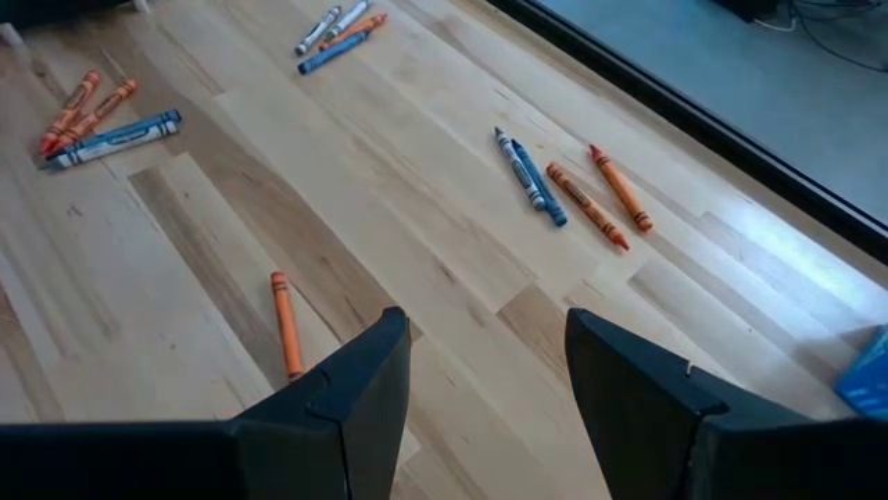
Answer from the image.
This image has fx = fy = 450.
1. Nudging the orange crayon located at column 279, row 278 so it sits further from the image's vertical centre line means moving it which way, right or left?
Left
2. If one person said the orange crayon located at column 279, row 278 is left of the red-orange crayon located at column 584, row 202 and another said the red-orange crayon located at column 584, row 202 is left of the orange crayon located at column 279, row 278, which claim would be right, the first claim or the second claim?
The first claim
